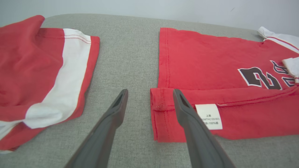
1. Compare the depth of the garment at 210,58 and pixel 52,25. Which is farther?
It would be pixel 52,25.
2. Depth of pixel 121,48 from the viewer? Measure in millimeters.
Roughly 206 mm from the viewpoint.
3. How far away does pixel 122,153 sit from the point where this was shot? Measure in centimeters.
It's 12.1 cm away.
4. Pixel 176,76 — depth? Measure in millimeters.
I'd say 171 mm.
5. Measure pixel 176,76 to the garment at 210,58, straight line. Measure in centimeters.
Estimated: 8.1 cm.
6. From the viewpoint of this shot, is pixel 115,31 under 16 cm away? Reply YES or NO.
NO
